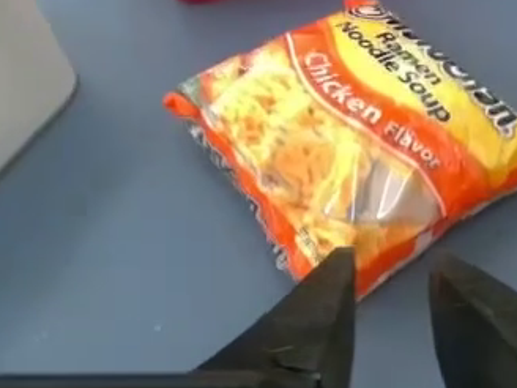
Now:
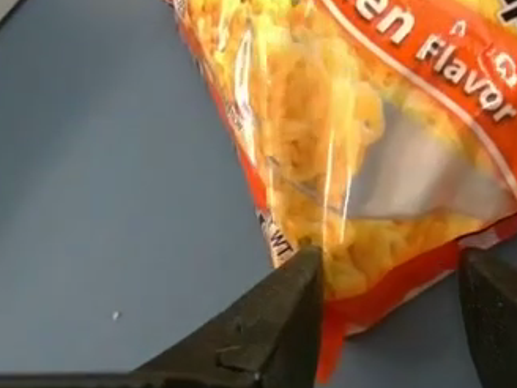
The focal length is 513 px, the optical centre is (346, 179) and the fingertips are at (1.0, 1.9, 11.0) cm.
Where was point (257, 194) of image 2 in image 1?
[275, 229]
